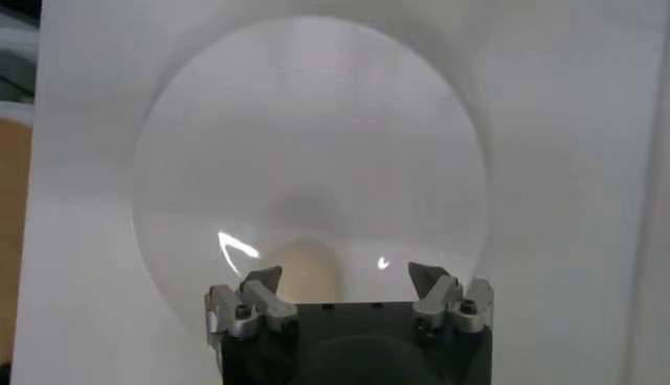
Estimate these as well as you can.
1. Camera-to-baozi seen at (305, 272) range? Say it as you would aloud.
three hundred twenty-one millimetres
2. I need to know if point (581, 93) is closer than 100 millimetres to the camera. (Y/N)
N
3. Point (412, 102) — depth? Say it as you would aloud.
three hundred nine millimetres
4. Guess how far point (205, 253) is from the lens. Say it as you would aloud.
three hundred fourteen millimetres
